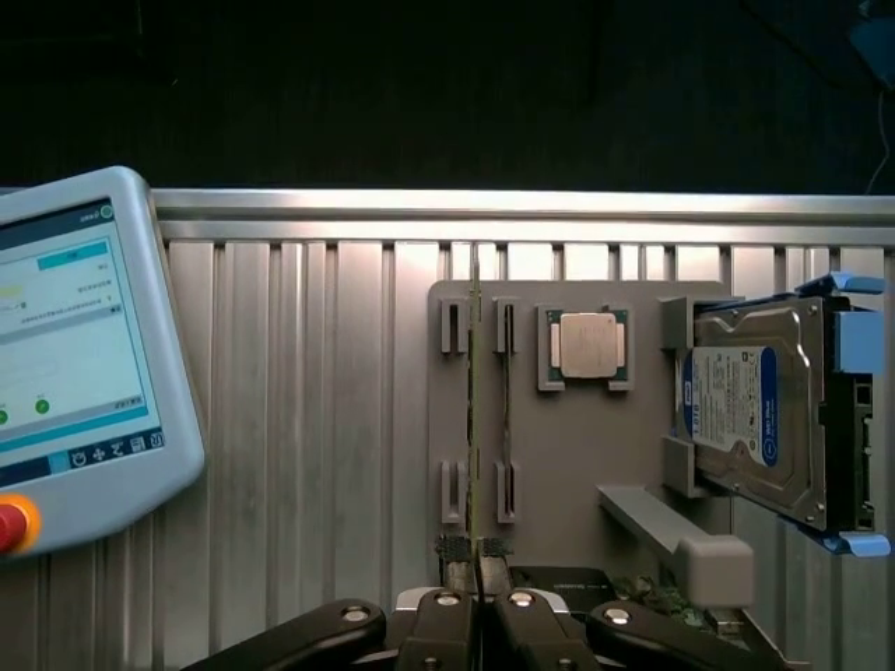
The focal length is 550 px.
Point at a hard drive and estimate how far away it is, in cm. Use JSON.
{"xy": [775, 413], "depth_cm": 26.2}
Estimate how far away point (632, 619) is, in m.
0.098
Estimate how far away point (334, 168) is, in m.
1.226
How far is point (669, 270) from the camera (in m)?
0.391
